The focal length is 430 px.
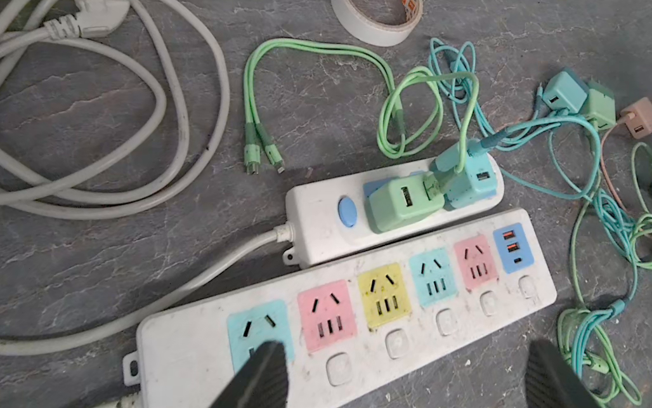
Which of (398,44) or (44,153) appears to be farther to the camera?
(398,44)

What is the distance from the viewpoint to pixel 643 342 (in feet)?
1.30

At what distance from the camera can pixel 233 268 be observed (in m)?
0.31

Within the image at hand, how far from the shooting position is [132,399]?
0.864 feet

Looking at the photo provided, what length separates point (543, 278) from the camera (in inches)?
13.48

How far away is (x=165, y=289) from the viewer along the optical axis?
0.29 meters

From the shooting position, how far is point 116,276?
289 millimetres

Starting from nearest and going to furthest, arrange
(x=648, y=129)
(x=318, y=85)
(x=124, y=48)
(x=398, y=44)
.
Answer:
1. (x=124, y=48)
2. (x=318, y=85)
3. (x=398, y=44)
4. (x=648, y=129)

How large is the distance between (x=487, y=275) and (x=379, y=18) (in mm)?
247

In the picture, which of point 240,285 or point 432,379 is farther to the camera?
point 432,379

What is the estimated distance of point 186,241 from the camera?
0.30 meters

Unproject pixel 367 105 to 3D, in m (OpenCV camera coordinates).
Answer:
(0.038, -0.082, 0.371)

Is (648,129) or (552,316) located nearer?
(552,316)

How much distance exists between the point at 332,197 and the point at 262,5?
0.18 metres

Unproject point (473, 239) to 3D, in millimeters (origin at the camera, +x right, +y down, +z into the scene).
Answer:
(119, 26, 333)

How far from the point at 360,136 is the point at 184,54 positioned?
0.15 m

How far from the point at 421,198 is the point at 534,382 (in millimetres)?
191

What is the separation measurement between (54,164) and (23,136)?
2.4 cm

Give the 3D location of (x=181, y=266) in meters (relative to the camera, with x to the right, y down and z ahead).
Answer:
(-0.088, 0.034, 0.300)

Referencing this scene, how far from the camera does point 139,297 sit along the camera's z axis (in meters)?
0.29

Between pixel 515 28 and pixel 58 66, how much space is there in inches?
17.53

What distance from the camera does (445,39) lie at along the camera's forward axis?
42.1 cm

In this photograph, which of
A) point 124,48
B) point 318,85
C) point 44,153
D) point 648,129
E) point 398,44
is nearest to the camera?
point 44,153
